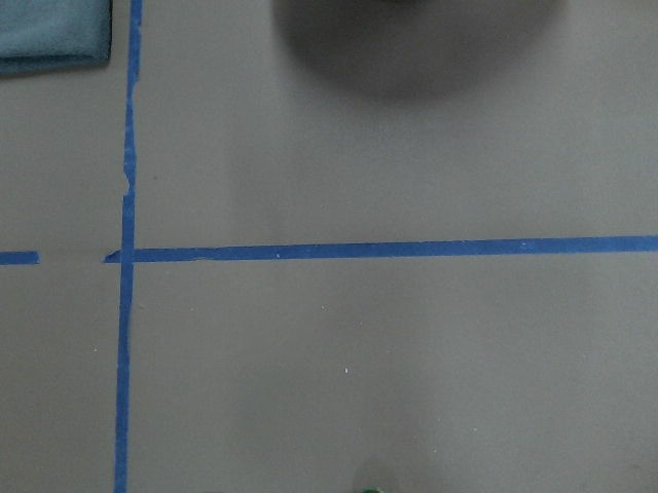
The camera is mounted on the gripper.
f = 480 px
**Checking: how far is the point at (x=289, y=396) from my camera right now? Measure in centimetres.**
32

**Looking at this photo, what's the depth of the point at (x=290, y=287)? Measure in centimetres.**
33

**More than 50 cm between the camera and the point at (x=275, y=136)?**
No.

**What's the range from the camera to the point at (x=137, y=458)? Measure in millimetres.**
334

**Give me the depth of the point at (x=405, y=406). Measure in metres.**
0.31

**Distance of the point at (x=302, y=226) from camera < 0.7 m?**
Yes.

